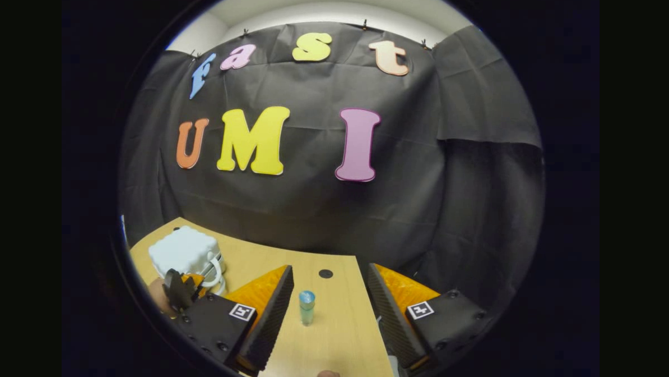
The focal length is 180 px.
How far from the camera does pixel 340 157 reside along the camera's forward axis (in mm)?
671

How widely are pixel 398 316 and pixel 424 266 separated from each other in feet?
3.115

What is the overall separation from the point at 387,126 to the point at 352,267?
26.19 inches

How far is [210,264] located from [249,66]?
1.005 meters

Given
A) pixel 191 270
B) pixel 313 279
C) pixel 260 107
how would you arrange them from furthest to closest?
pixel 260 107 → pixel 313 279 → pixel 191 270

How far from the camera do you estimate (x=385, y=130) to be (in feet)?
2.232

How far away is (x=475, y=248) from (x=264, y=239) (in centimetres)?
94.3

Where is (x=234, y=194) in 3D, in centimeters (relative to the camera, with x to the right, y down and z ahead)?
(-43.7, 2.9, 69.3)

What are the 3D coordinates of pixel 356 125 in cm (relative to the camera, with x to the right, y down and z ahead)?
(8.8, -27.9, 66.1)

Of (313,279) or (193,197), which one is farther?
(193,197)

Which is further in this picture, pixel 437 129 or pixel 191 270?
pixel 437 129

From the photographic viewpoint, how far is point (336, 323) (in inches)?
13.56

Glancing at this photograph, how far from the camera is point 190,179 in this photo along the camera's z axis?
71.4 cm

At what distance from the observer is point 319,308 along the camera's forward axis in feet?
1.318

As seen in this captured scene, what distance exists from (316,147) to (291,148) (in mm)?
103

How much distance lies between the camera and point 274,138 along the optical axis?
0.663 meters

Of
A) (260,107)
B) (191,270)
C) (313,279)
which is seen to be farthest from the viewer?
(260,107)

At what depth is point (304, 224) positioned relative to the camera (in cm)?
72.2

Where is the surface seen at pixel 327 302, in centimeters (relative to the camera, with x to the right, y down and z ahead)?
(-1.9, 38.5, 43.2)

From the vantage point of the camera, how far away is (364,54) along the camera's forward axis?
650mm

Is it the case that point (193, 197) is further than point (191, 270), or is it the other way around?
point (193, 197)

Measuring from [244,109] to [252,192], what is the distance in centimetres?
42.9

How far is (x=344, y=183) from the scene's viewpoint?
693 millimetres
